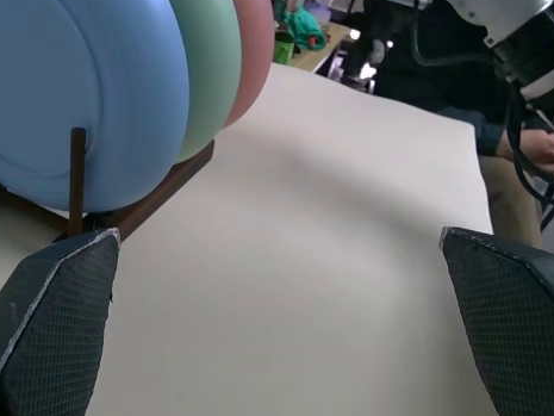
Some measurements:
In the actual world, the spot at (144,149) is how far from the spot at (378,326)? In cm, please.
18.5 cm
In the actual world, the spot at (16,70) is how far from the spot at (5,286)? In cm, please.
20.7 cm
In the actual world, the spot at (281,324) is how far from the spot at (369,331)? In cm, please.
6.0 cm
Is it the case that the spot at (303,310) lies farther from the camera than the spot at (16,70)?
yep
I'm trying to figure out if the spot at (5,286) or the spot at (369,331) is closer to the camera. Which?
the spot at (5,286)
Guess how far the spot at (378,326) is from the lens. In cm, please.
31.1 cm
